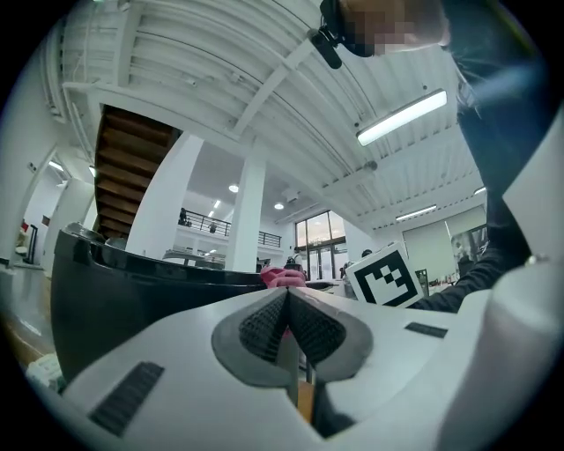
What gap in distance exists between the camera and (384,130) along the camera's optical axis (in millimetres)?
1078

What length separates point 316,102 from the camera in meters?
1.189

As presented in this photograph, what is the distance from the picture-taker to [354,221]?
11.815 ft

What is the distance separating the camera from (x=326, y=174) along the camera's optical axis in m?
2.325

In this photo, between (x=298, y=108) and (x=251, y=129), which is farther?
(x=251, y=129)

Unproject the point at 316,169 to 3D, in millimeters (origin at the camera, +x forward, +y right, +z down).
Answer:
(2212, 555, -933)

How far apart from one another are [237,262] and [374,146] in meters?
2.380

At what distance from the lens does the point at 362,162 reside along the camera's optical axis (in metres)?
1.958

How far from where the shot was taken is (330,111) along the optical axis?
4.159 ft

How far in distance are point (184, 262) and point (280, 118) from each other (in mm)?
1965

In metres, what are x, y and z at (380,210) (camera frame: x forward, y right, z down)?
(3.396, 2.772, -0.339)

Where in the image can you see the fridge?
(115, 299)

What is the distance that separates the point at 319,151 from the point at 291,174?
569 mm

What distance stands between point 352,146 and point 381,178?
43.48 inches

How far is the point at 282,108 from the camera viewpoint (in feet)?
4.202

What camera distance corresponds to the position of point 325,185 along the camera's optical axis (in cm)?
260.2

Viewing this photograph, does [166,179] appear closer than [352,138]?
Yes

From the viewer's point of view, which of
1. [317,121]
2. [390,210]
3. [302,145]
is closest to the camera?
[317,121]
